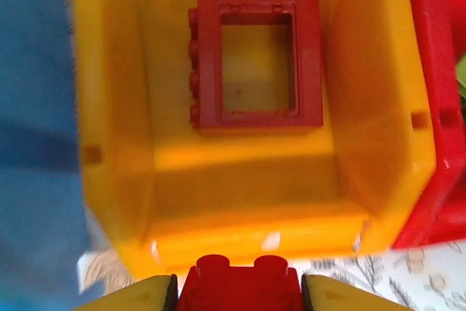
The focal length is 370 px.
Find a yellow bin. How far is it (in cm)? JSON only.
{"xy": [176, 195], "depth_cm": 19.6}
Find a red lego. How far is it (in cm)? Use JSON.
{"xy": [297, 12], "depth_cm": 17.1}
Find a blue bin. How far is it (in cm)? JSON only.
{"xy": [7, 238], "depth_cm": 10.1}
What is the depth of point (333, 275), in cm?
20.1
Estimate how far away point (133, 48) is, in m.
0.172
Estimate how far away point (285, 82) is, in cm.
20.0
